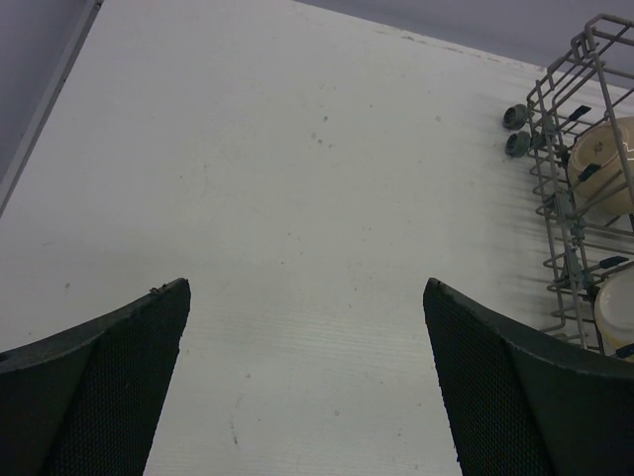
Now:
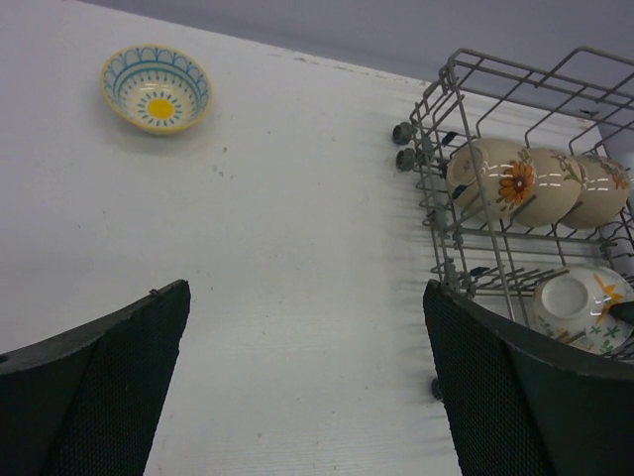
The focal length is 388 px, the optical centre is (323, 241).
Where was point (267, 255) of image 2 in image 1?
[360, 227]
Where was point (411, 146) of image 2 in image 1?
[526, 129]
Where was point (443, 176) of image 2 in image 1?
[562, 163]
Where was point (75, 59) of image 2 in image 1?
[194, 26]
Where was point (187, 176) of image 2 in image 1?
[286, 140]
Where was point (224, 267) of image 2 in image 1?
[315, 233]
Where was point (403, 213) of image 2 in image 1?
[511, 202]
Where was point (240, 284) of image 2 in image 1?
[329, 253]
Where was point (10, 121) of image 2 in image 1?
[133, 78]
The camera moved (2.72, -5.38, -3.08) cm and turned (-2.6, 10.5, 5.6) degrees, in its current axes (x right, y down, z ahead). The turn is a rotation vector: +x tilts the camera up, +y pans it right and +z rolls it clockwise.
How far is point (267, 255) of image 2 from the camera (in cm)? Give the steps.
Match in image 1: (360, 227)
Lens distortion: small
Corrected for the turn = (360, 227) rotated by (2.6, -10.5, -5.6) degrees = (286, 209)
Parallax in y = 209 - 255 = -46 px
Pixels from centre = 209 - 241 = -32 px
Depth = (focal length * move down - pixels from centre * move ahead) / parallax = (388 * (-5.38) - (-32) * (-3.08)) / (-46) = (-2087.44 - 98.56) / (-46) = -2186 / (-46) = 47.5 cm
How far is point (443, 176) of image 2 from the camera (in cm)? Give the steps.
Match in image 1: (562, 163)
Lens distortion: small
Corrected for the turn = (562, 163) rotated by (2.6, -10.5, -5.6) degrees = (466, 134)
Parallax in y = 134 - 176 = -42 px
Pixels from centre = 134 - 241 = -107 px
Depth = (focal length * move down - pixels from centre * move ahead) / parallax = (388 * (-5.38) - (-107) * (-3.08)) / (-42) = (-2087.44 - 329.56) / (-42) = -2417 / (-42) = 57.5 cm
